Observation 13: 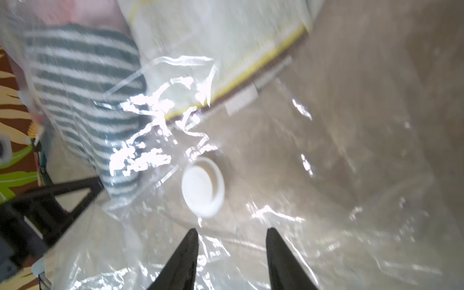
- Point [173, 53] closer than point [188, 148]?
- yes
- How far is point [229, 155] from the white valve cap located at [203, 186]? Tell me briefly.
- I get 3.7 centimeters.
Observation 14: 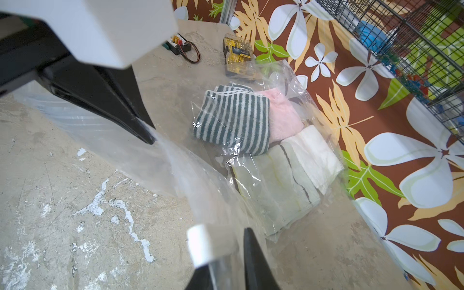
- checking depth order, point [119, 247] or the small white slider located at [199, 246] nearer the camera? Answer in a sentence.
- The small white slider located at [199, 246] is closer to the camera.
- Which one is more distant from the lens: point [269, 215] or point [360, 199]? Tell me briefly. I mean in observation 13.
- That would be point [269, 215].
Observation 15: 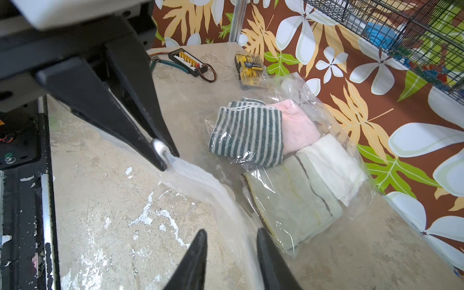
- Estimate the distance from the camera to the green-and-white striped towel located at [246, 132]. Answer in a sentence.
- The green-and-white striped towel located at [246, 132] sits about 42.6 centimeters away.
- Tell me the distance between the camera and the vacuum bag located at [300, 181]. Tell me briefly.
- Somewhere near 41.3 centimeters.
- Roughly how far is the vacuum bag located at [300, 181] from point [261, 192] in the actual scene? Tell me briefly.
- Approximately 10.6 centimeters.
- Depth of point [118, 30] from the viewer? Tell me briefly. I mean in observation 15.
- It's roughly 9.0 centimeters from the lens.
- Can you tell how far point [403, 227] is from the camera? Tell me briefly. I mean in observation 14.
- The depth is 43.4 centimeters.
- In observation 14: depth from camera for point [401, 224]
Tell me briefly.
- Somewhere near 43.4 centimeters.
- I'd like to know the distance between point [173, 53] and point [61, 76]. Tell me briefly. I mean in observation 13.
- Around 12.2 centimeters.
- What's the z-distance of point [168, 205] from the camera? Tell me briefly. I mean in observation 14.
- The camera is 31.6 centimeters from point [168, 205].
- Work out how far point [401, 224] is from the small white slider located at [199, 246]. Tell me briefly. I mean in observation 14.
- roughly 61.7 centimeters
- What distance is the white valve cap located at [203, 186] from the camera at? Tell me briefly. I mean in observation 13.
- Roughly 15.2 centimeters.
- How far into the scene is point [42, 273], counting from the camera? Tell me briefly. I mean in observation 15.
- 25.1 centimeters or so.
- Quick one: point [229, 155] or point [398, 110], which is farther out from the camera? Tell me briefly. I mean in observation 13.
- I think point [229, 155].
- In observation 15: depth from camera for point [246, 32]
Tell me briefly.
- The camera is 76.8 centimeters from point [246, 32].
